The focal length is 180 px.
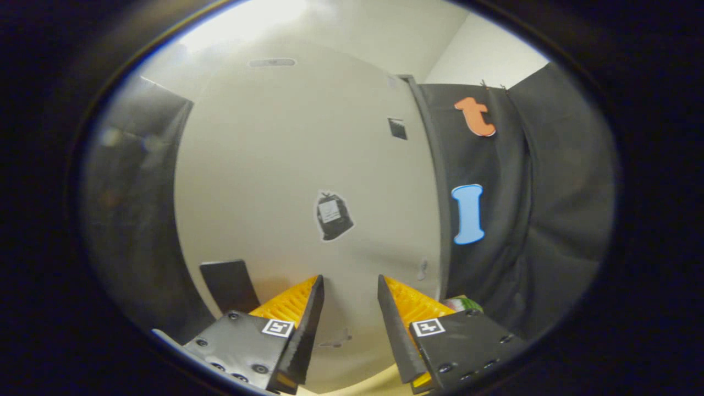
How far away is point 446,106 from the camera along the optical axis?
614mm

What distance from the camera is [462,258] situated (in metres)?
0.66

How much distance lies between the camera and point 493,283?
597 millimetres

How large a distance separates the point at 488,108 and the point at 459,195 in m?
0.50

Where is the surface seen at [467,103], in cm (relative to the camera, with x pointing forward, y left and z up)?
(56.5, -49.9, 52.3)

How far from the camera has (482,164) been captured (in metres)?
0.59

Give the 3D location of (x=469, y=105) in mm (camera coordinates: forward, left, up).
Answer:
(563, -504, 512)

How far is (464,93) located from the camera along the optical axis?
22.15 inches

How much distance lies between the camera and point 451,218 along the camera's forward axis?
2.184ft

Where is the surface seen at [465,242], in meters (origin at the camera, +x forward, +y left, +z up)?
(0.649, -0.458, -0.182)

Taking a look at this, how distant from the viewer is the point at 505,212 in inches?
21.99

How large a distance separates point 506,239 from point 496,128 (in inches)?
21.57

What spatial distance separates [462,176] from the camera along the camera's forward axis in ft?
2.07

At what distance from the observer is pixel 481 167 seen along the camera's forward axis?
1.939 ft

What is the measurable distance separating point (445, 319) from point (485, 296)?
94.6 centimetres

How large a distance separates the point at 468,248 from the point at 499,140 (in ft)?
1.81
